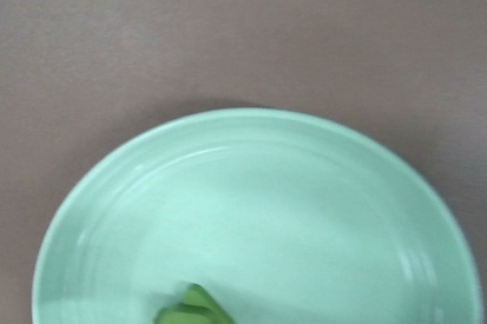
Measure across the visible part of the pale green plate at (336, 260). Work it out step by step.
Physical span ≈ 18.9 cm
Opposite edges: (49, 230), (481, 311)
Span in pixels = √((481 − 49)² + (311 − 230)²) = 440 px
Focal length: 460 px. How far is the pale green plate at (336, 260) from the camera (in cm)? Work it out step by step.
Distance from the camera = focal length × physical span ÷ span in pixels = 460 × 18.9 ÷ 440 = 19.8 cm
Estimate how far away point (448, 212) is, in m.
0.18
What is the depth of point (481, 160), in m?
0.20
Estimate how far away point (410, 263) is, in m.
0.21
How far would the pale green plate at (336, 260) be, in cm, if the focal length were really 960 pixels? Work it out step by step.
Distance from the camera = focal length × physical span ÷ span in pixels = 960 × 18.9 ÷ 440 = 41.2 cm
